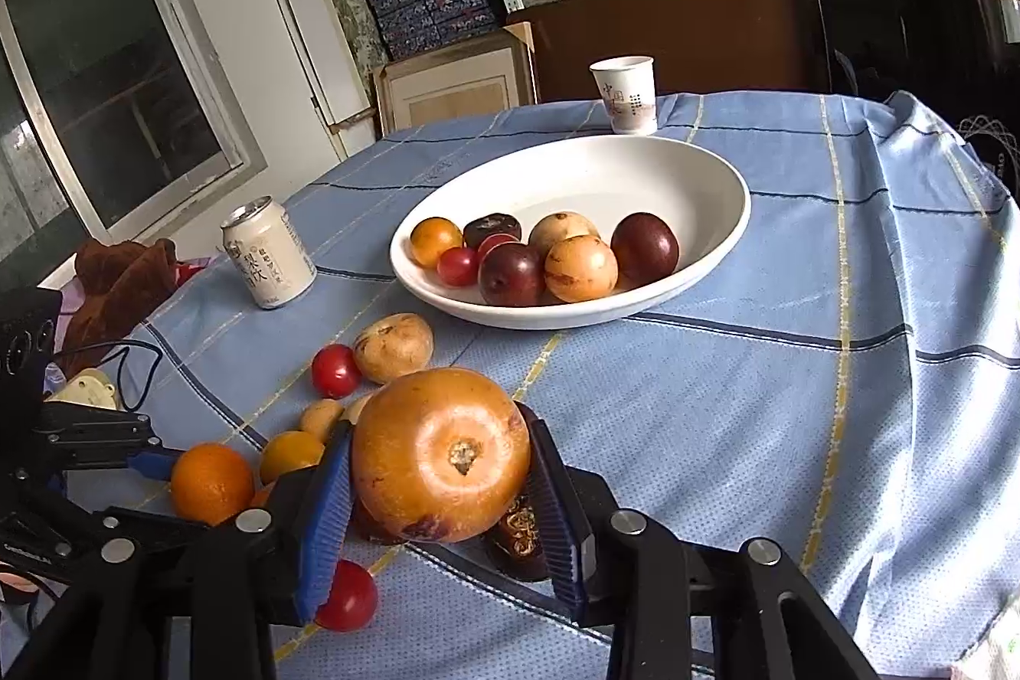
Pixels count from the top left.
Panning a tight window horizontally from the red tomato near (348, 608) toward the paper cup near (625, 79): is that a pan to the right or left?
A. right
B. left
A. right
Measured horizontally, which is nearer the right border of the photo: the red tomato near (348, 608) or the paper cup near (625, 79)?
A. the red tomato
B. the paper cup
B. the paper cup
